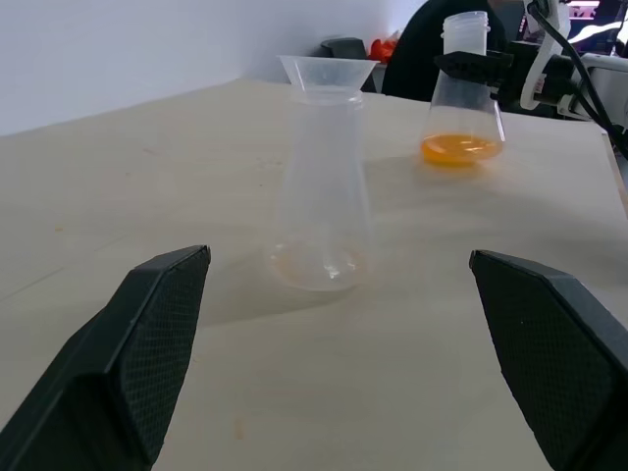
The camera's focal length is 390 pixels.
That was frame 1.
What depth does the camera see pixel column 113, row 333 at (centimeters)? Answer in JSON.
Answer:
{"answer_cm": 6.0}
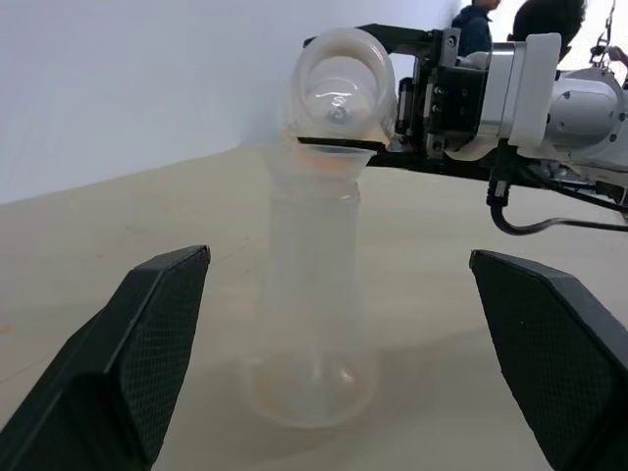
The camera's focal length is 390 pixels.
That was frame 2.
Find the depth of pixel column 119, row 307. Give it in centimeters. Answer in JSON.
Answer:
{"answer_cm": 6.6}
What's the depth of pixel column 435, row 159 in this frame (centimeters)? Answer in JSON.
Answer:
{"answer_cm": 23.0}
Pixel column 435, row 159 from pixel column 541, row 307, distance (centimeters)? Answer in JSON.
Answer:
{"answer_cm": 17.0}
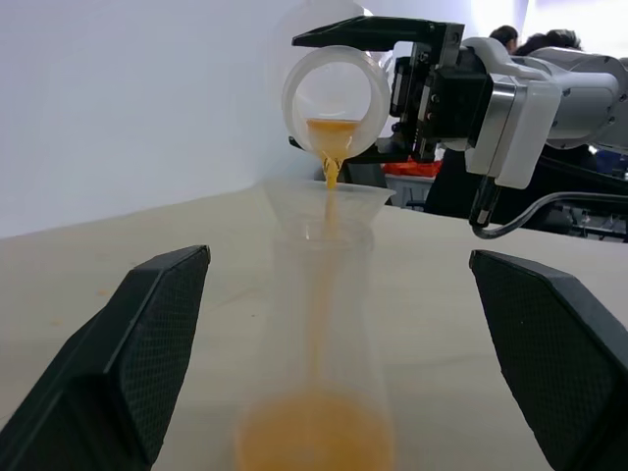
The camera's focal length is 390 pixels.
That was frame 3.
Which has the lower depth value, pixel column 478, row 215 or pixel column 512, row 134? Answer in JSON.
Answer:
{"answer": "pixel column 512, row 134"}
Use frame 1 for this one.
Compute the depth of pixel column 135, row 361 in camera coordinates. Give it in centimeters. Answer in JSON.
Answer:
{"answer_cm": 6.1}
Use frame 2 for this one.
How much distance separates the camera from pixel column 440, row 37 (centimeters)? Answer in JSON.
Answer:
{"answer_cm": 20.7}
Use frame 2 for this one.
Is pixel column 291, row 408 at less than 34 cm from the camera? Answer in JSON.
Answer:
{"answer": true}
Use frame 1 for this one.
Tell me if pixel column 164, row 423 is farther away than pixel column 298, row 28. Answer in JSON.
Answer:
{"answer": false}
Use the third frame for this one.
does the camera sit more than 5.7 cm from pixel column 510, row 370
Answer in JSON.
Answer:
{"answer": true}
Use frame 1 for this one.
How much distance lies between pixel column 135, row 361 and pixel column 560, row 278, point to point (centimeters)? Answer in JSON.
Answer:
{"answer_cm": 7.8}
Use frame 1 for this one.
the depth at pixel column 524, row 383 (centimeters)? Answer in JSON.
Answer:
{"answer_cm": 7.7}
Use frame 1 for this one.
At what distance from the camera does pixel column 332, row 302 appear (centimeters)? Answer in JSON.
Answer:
{"answer_cm": 24.7}
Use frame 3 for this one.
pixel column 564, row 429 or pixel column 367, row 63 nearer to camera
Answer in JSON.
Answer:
{"answer": "pixel column 564, row 429"}
